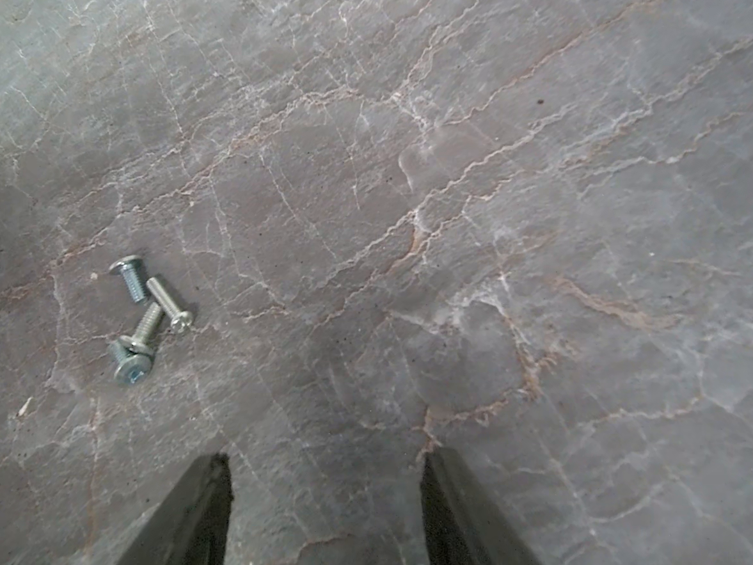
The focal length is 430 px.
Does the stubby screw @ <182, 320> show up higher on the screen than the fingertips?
Yes

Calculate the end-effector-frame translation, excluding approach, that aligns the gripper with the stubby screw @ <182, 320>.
Left: 4.9 cm, up: 0.1 cm

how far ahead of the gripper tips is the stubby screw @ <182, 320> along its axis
5.7 cm

